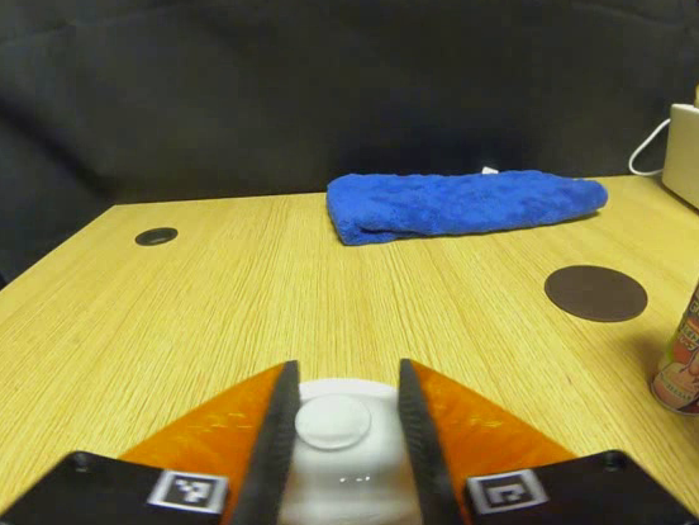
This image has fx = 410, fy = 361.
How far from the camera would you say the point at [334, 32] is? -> 44 cm
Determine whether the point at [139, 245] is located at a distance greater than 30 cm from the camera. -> yes
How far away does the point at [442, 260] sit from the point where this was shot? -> 39 cm
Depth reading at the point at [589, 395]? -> 20 cm
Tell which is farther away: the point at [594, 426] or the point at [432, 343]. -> the point at [432, 343]
